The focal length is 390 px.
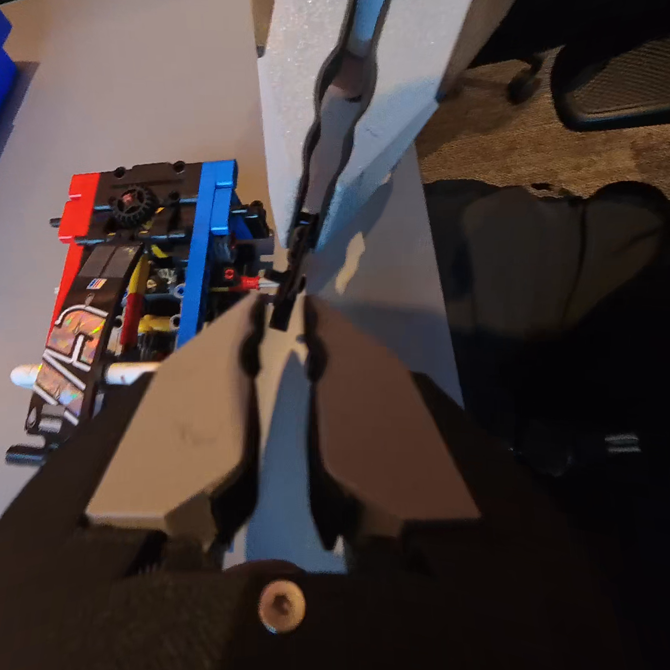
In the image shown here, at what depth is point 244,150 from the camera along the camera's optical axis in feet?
0.792

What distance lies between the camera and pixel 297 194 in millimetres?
139

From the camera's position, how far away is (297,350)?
7.93 inches

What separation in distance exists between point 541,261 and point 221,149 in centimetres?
24.4

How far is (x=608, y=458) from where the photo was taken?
0.218 m

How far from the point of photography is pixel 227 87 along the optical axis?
0.845ft

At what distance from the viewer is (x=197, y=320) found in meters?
0.158

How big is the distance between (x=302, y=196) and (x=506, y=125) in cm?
111.6

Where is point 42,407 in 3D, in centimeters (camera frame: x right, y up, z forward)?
(-10.6, -2.6, 12.8)

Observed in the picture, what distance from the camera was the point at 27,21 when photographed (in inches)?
11.77

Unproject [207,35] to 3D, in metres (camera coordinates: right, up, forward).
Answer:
(-0.094, 0.218, 0.274)

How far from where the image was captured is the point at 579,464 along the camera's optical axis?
0.764 ft

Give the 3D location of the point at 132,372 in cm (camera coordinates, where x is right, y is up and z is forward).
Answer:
(-7.6, -1.4, 13.6)

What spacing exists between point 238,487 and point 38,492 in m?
0.034

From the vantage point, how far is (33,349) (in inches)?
8.32

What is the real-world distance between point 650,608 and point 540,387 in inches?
4.90

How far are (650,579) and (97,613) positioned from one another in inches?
9.26
